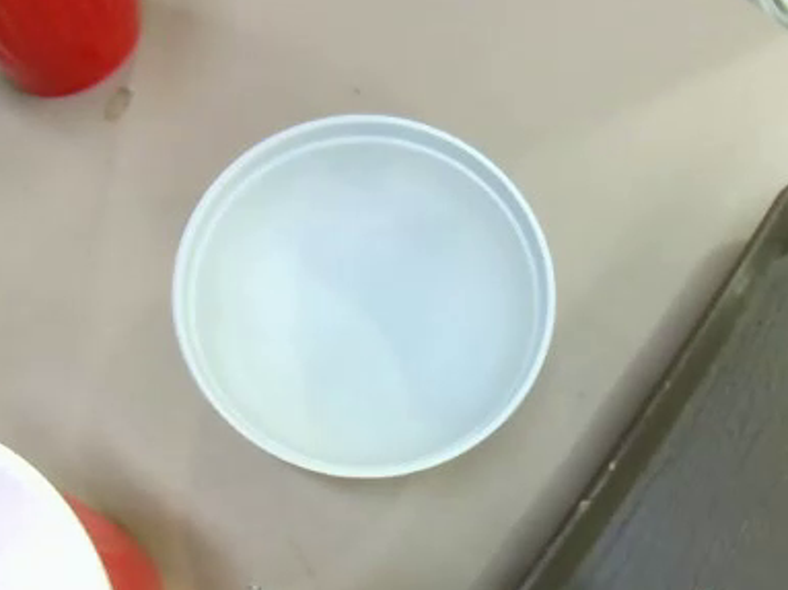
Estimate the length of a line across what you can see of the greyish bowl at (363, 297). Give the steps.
True size ≈ 11.3 cm
Edges: (173, 297), (554, 297)
Size in pixels = 554 − 173 = 381 px
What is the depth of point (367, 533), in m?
0.249
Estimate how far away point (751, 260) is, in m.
0.263
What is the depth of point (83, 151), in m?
0.257
